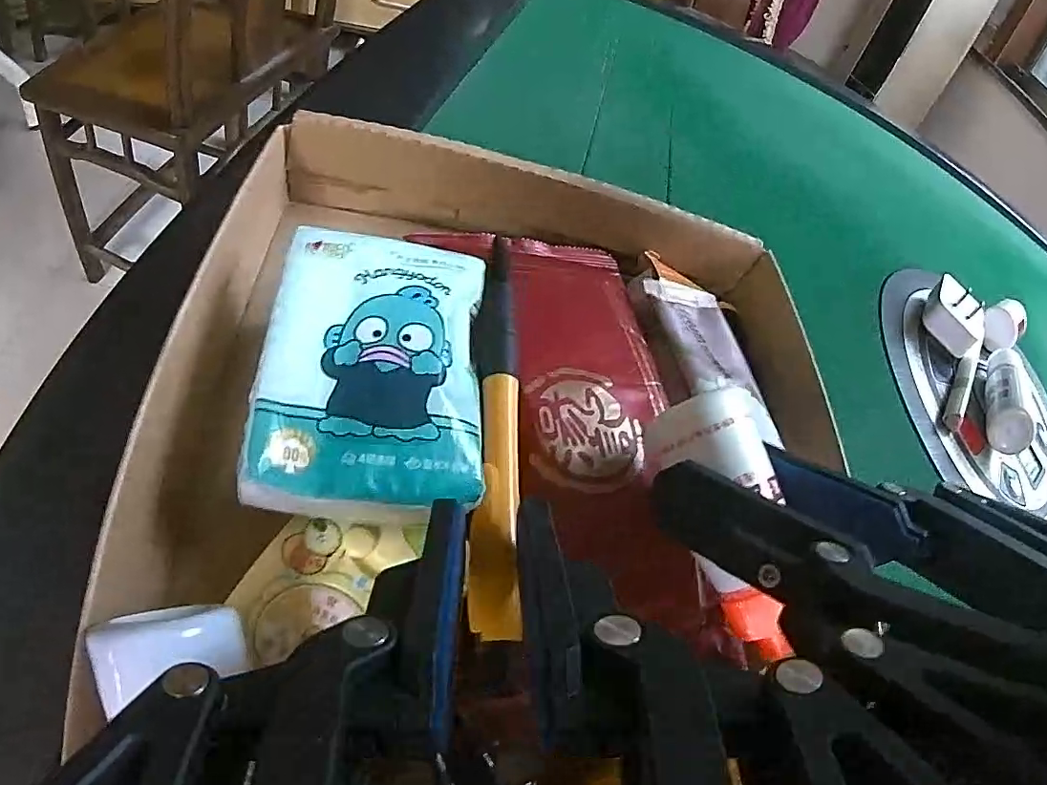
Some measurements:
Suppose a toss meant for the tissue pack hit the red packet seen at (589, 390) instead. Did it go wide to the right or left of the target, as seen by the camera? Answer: right
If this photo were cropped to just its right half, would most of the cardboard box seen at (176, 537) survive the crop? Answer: no
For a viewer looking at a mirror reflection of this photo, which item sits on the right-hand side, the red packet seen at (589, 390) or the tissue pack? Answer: the tissue pack
